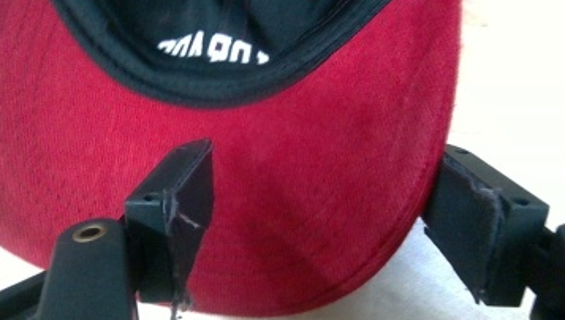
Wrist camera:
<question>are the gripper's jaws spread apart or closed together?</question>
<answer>spread apart</answer>
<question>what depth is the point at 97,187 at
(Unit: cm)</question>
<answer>roughly 12.4 centimeters</answer>
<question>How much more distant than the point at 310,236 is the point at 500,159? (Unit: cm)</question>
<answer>roughly 3.9 centimeters</answer>
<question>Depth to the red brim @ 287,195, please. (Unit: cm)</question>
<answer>roughly 11.7 centimeters</answer>
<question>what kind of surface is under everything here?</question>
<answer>a pale, whitish surface</answer>
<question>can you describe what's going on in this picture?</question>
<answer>a cap with a red brim and a dark, nearly black crown fills most of the view, with some white lettering visible inside it. two black gripper fingers reach in from the left and right, on either side of the brim. the background is a pale, bright surface.</answer>
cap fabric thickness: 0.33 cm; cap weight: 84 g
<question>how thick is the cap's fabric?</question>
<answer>the cap's fabric is listed as 0.33 cm thick.</answer>
